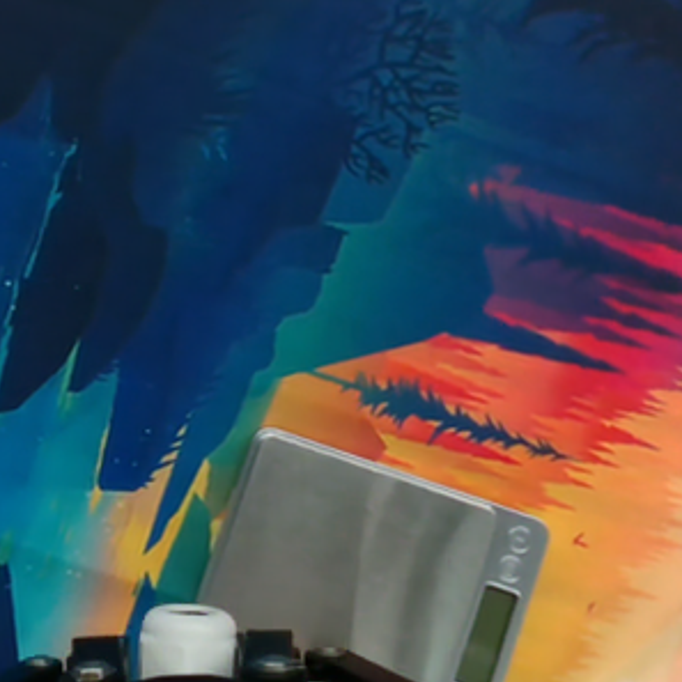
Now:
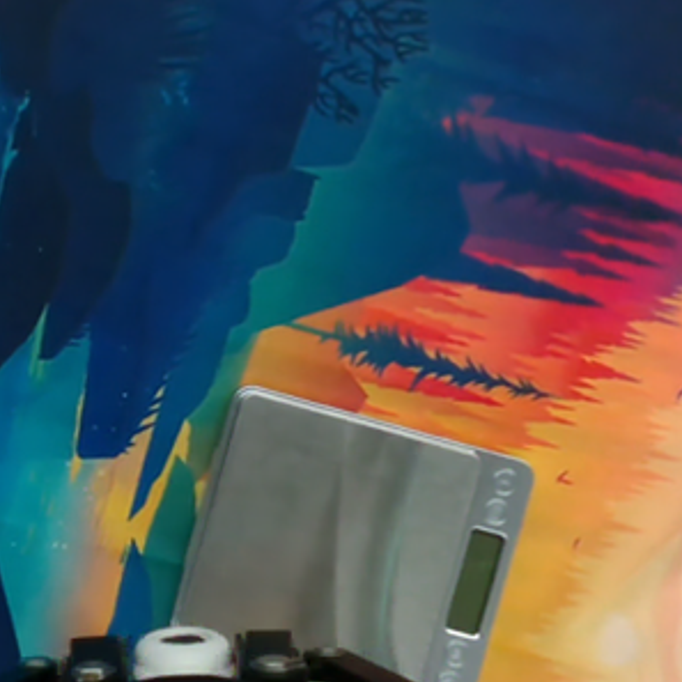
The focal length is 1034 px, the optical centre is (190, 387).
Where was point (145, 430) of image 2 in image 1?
[166, 466]
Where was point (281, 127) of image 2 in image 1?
[313, 183]
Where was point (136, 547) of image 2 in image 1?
[150, 580]
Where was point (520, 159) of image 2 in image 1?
[544, 226]
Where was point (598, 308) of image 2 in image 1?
[618, 375]
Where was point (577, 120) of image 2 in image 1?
[601, 192]
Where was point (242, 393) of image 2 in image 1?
[262, 435]
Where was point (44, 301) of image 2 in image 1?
[77, 336]
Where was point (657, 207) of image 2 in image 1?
[680, 280]
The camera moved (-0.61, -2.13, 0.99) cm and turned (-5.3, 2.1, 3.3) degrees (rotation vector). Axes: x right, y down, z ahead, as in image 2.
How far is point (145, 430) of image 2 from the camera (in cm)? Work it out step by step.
Match in image 1: (166, 466)
Lens distortion: small
With the camera's turn undone = (166, 466) rotated by (5.3, -2.1, -3.3) degrees = (130, 373)
Parallax in y = 373 - 430 = -57 px
Pixels from centre = 373 - 387 = -14 px
Depth = (focal length * move down - pixels from centre * move ahead) / parallax = (1034 * (-2.13) - (-14) * 0.99) / (-57) = (-2202.42 - (-13.86)) / (-57) = -2188.56 / (-57) = 38.4 cm
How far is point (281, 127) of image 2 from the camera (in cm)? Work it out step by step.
Match in image 1: (313, 183)
Lens distortion: small
With the camera's turn undone = (313, 183) rotated by (5.3, -2.1, -3.3) degrees = (262, 77)
Parallax in y = 77 - 127 = -50 px
Pixels from centre = 77 - 387 = -310 px
Depth = (focal length * move down - pixels from centre * move ahead) / parallax = (1034 * (-2.13) - (-310) * 0.99) / (-50) = (-2202.42 - (-306.9)) / (-50) = -1895.52 / (-50) = 37.9 cm
